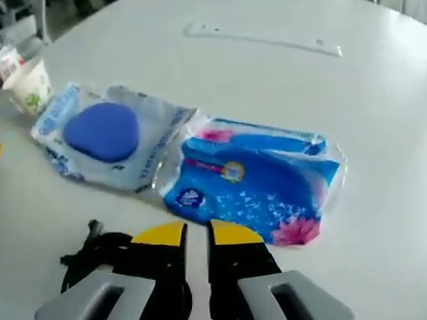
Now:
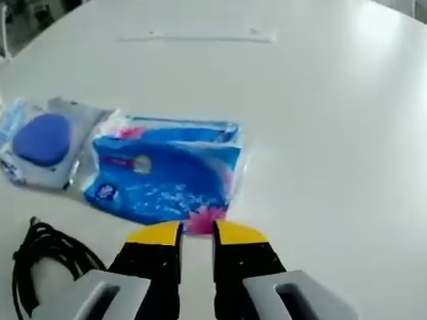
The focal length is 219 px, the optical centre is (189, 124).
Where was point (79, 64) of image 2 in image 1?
[139, 53]
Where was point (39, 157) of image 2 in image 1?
[99, 151]
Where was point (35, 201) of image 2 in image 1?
[94, 201]
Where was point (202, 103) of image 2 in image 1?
[284, 111]
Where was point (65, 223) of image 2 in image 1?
[134, 229]
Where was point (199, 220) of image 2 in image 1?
[289, 231]
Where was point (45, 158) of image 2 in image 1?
[108, 153]
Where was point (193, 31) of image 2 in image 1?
[261, 34]
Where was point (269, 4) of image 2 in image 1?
[328, 15]
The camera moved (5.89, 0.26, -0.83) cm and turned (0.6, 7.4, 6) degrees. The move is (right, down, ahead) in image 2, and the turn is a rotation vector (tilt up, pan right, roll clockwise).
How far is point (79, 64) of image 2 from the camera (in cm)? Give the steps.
Same point in image 1: (139, 53)
Lens distortion: too large to triangulate
Estimated depth ≈ 36.1 cm
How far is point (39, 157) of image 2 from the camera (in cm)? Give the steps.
Same point in image 1: (99, 151)
Lens distortion: too large to triangulate
Estimated depth ≈ 20.8 cm
